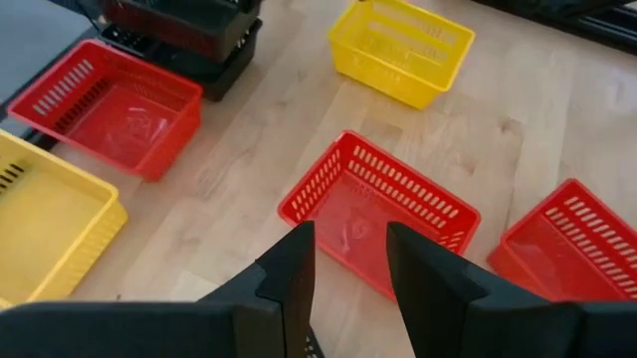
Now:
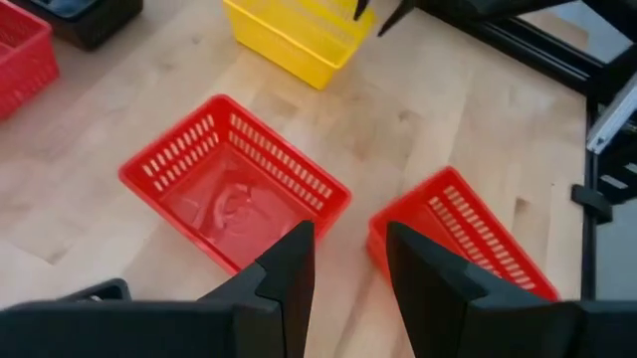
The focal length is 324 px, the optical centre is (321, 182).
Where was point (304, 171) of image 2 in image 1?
[428, 193]
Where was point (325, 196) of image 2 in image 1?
[450, 215]
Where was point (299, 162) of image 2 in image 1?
[422, 185]
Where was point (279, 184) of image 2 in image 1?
[399, 205]
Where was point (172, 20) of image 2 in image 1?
[278, 61]
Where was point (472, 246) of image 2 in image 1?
[600, 255]
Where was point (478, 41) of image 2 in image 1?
[572, 35]
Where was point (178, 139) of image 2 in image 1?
[316, 175]
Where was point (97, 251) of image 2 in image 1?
hidden
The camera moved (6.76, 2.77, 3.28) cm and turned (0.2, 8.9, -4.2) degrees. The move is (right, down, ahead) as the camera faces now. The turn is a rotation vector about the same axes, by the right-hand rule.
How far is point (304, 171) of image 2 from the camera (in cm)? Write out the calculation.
Match in image 1: (428, 193)
Lens distortion: small
With the camera's turn undone = (428, 193) rotated by (-0.2, -8.9, 4.2) degrees = (373, 199)
Disparity in x = 373 − 304 = 69 px
Pixels from centre = 373 − 321 = 52 px
Depth = (focal length × move right − pixels from centre × move ahead) / disparity = (324 × 6.76 − 52 × 3.28) / 69 = (2190.24 − 170.56) / 69 = 2019.68 / 69 = 29.3 cm
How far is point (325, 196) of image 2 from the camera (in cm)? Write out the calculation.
Match in image 1: (450, 215)
Lens distortion: small
With the camera's turn undone = (450, 215) rotated by (-0.2, -8.9, 4.2) degrees = (392, 222)
Disparity in x = 392 − 325 = 67 px
Pixels from centre = 392 − 321 = 71 px
Depth = (focal length × move right − pixels from centre × move ahead) / disparity = (324 × 6.76 − 71 × 3.28) / 67 = (2190.24 − 232.88) / 67 = 1957.36 / 67 = 29.2 cm
